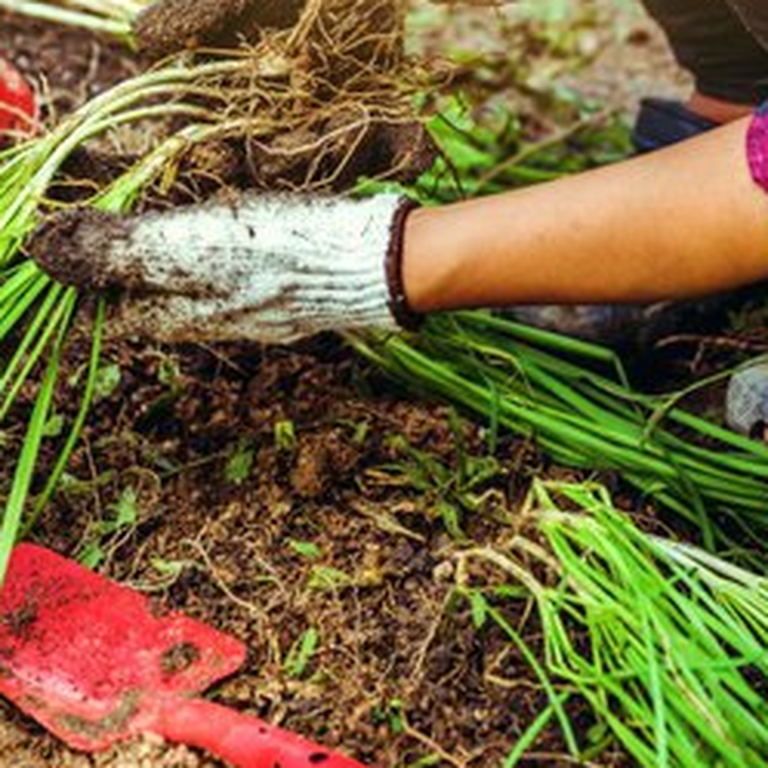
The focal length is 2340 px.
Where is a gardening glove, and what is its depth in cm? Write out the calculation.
Pixel: (239, 266)
Edges: (29, 254), (399, 266)
Size in pixels = √((399 − 29)² + (266 − 254)²) = 370 px
Real size ≈ 16.0 cm
Distance from the camera = focal length × real size / size in pixels = 2340 × 16.0 / 370 = 101.2 cm
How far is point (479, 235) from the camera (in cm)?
100.2
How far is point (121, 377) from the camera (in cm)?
113.1
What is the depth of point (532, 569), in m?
1.04
